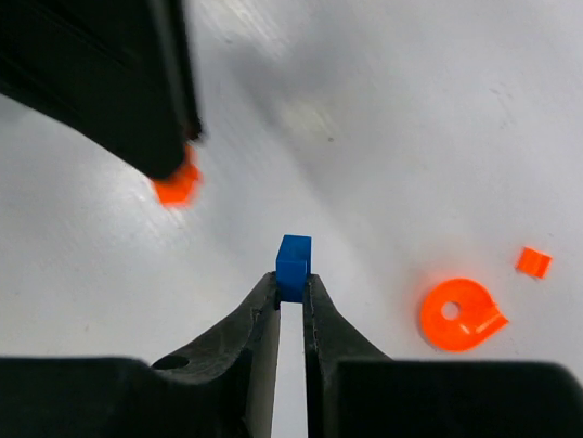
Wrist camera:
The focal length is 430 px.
Which is the more faraway one, point (535, 257) or point (441, 414)? Answer in a sentence. Point (535, 257) is the farther one.
what depth is point (380, 194) at
Answer in a sentence. Its depth is about 27.6 cm.
Now find how far point (146, 357) is from point (441, 414). Answer in a sentence. My estimate is 28.7 cm.
Work out how far point (443, 335) is from the camera's viewpoint. Tell me briefly. 26.5 cm or so.
Tell me the distance from the camera to point (146, 357). Tell me briefly. Maybe 28.4 cm.
what is distance of point (394, 170) to the camera
Tell me briefly. 27.5 cm.
What distance separates point (535, 257) from point (443, 335)? Tell me briefly. roughly 8.1 cm
From the camera, how far is point (487, 53)? Tell me briefly. 26.9 cm from the camera.
